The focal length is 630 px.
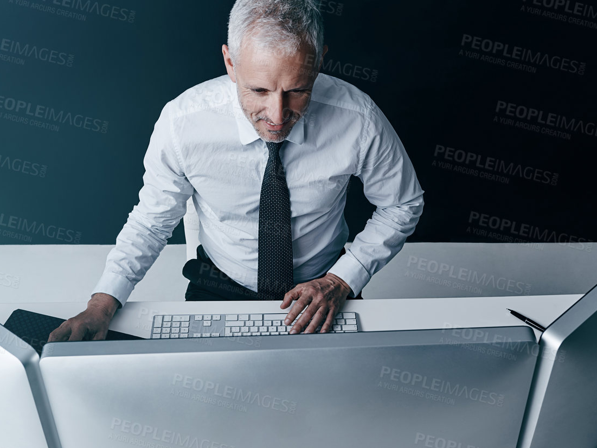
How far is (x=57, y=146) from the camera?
2.49 metres

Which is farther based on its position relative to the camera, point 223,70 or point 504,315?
point 223,70

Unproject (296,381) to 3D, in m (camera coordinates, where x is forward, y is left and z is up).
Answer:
(0.75, 0.00, -0.19)

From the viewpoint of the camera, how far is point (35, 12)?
7.29 ft

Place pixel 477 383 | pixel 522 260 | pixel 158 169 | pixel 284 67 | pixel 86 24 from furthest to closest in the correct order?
1. pixel 522 260
2. pixel 86 24
3. pixel 158 169
4. pixel 284 67
5. pixel 477 383

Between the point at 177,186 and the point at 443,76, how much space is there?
4.30 ft

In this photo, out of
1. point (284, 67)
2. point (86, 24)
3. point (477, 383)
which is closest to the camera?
point (477, 383)

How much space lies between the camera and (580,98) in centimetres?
263

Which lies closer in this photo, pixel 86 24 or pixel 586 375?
pixel 586 375

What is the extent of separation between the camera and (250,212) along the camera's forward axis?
1673mm

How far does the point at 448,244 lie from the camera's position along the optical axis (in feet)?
9.58

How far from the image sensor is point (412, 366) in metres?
0.76

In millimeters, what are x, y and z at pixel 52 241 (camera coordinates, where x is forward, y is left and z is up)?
(2715, 1097, -76)

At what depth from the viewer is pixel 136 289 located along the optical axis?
8.24ft

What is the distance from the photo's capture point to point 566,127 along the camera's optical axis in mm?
2684

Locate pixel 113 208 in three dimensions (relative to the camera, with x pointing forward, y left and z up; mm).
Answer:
(2676, 805, 70)

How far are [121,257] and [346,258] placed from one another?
0.57 metres

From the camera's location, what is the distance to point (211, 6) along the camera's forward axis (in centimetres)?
227

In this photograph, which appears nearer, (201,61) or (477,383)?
(477,383)

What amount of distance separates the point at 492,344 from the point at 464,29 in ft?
6.22

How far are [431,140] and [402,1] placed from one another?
58 centimetres

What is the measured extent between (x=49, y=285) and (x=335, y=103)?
156cm

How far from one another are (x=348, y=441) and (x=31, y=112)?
207 centimetres
